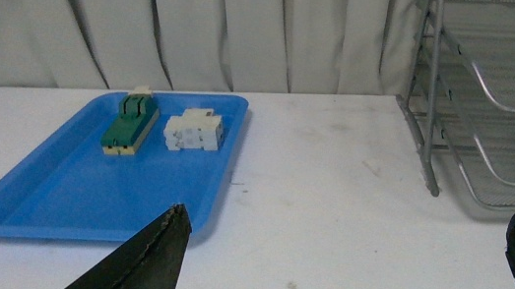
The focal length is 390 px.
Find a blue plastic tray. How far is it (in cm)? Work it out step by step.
Position in the image: (68, 191)
Endpoints: (18, 165), (227, 168)
Size in the image = sqrt((227 - 18)^2 + (168 - 165)^2) = 209 px
Physical size: about 26.9 cm
Depth = focal length * physical size / size in the image = 390 * 26.9 / 209 = 50.2 cm
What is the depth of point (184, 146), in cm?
57.9
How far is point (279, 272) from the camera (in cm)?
40.0
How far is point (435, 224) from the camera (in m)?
0.462
